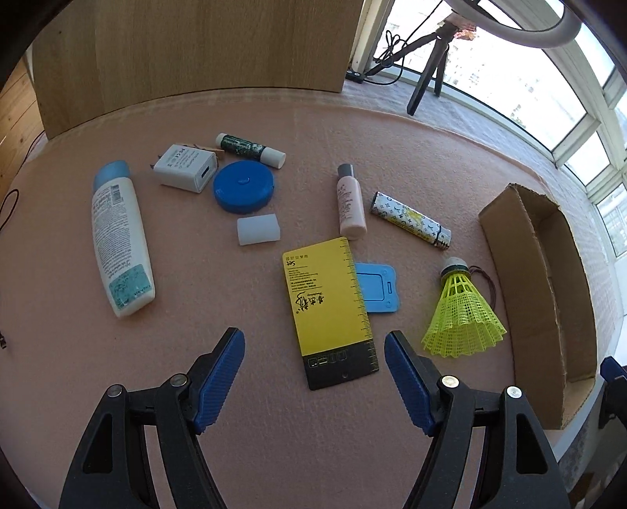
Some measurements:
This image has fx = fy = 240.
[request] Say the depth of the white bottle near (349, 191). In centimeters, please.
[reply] 18.3cm from the camera.
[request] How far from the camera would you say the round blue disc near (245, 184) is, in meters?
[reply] 0.176m or so.
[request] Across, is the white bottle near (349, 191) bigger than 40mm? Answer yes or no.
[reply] No.
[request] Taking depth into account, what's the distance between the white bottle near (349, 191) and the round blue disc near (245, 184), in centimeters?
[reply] It comes to 8.2cm.
